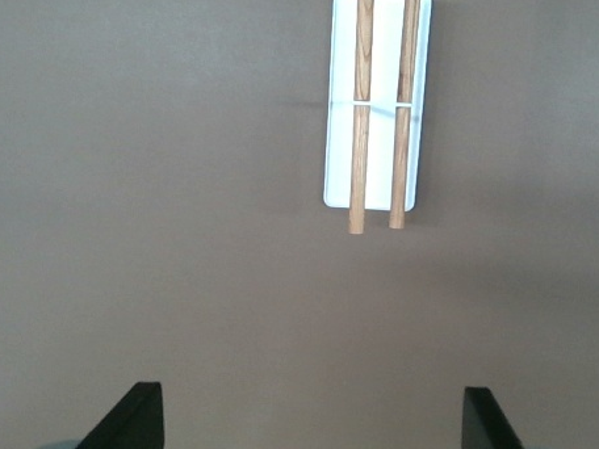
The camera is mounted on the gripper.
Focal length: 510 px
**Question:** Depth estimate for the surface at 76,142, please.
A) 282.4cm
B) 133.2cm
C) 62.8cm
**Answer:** C

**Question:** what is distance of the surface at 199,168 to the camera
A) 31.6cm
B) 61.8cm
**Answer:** B

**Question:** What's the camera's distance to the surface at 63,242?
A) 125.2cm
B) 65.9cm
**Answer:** B

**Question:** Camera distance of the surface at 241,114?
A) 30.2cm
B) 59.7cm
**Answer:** B

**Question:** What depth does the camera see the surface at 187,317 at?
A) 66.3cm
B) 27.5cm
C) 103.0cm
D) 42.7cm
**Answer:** A

